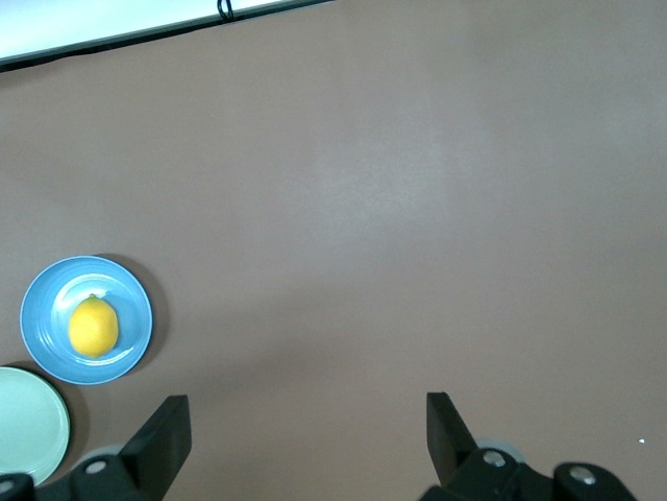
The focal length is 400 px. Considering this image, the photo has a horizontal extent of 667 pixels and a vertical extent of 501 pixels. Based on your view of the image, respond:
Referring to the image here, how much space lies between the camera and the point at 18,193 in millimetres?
622

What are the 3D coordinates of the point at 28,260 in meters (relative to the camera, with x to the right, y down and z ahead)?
(-0.481, 0.013, 0.625)

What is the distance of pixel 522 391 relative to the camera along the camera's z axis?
0.647m

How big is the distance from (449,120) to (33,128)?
0.649 m

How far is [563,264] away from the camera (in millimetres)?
643

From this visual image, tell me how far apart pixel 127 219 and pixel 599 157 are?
75.5 cm

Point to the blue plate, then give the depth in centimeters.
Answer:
(42, 312), 61.0 centimeters

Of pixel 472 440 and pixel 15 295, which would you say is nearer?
pixel 472 440

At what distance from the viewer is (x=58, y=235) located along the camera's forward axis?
626 millimetres

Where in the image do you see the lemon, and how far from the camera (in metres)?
[92, 327], 0.571 metres

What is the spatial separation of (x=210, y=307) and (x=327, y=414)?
0.830ft

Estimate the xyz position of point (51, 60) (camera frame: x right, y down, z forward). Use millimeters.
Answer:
(-441, -298, 619)

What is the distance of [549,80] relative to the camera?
63.5 centimetres

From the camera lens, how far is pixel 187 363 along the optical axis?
635 millimetres

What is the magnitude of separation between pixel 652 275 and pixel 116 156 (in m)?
0.877

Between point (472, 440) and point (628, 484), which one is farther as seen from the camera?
point (628, 484)

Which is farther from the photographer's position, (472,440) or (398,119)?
(398,119)

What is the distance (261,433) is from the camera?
2.101ft

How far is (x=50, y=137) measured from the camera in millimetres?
622
